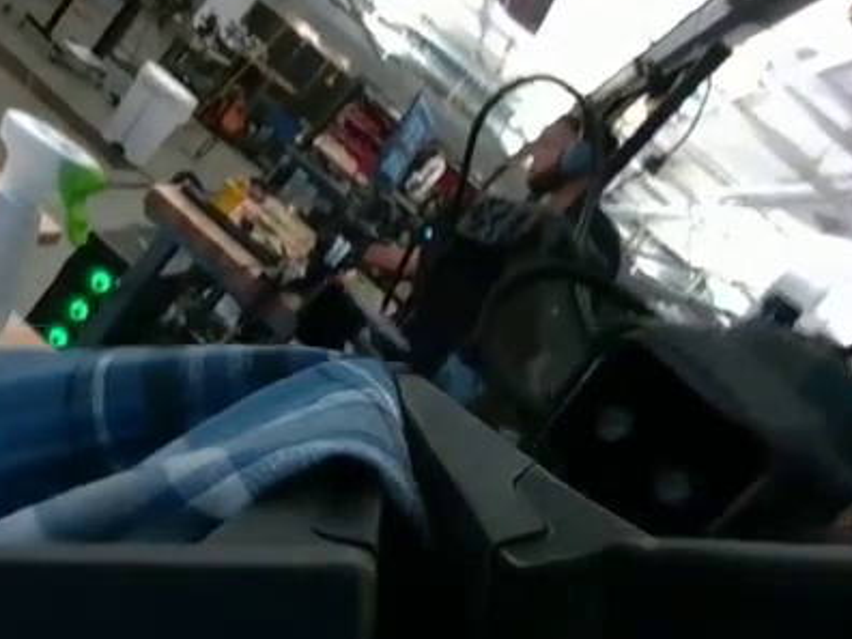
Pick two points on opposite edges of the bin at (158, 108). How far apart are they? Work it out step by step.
Physical span: about 58.7 cm
Edges: (121, 143), (175, 81)
Span in the image = sqrt((175 - 121)^2 + (143 - 81)^2) = 82 px
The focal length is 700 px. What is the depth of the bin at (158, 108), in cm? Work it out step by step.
Distance = focal length * physical span / span in the image = 700 * 58.7 / 82 = 501.1 cm
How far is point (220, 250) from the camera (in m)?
1.62
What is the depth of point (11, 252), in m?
0.50
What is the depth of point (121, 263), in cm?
210.4
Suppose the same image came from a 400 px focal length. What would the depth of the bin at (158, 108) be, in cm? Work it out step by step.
Distance = focal length * physical span / span in the image = 400 * 58.7 / 82 = 286.3 cm
